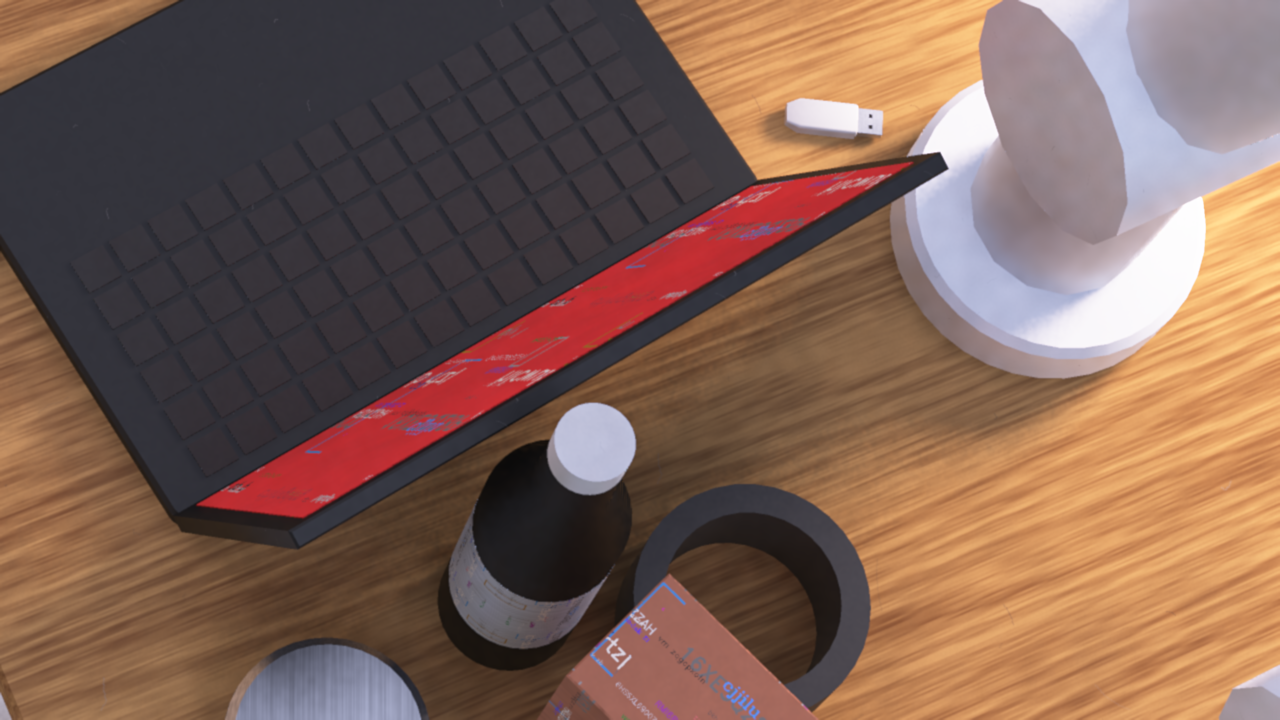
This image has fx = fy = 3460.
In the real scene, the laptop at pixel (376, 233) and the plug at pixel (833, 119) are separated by 0.2 m, point to point.
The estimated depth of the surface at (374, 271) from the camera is 1.5 m.
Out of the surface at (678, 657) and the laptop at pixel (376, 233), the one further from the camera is the laptop at pixel (376, 233).
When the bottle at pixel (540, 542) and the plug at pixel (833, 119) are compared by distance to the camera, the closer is the bottle.
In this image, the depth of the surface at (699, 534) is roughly 1.5 m.
